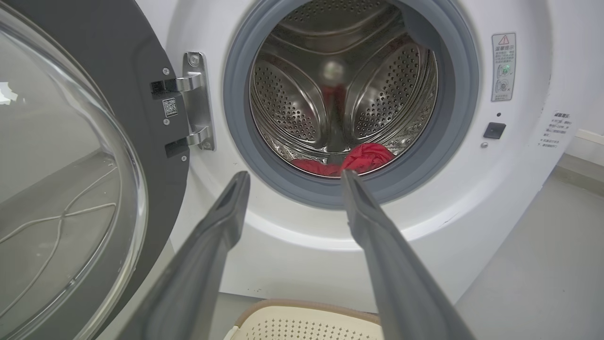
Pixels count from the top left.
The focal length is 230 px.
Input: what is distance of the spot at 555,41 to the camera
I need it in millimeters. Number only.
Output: 239
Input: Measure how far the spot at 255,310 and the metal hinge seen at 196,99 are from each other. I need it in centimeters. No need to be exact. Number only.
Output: 36
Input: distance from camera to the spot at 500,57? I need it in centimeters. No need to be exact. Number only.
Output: 27
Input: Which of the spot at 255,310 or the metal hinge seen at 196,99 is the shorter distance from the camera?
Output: metal hinge seen at 196,99
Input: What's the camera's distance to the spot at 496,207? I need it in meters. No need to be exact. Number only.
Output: 0.35
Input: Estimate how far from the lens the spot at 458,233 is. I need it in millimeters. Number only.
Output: 387
